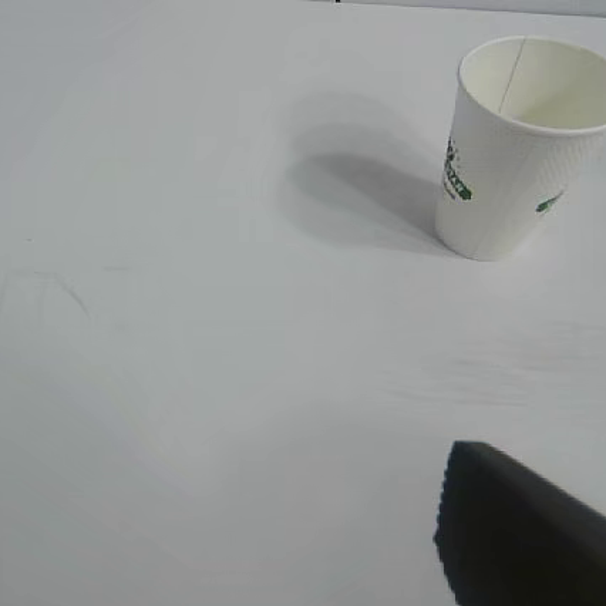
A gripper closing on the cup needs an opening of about 7.6 centimeters.
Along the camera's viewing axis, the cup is 44.6 centimeters out.
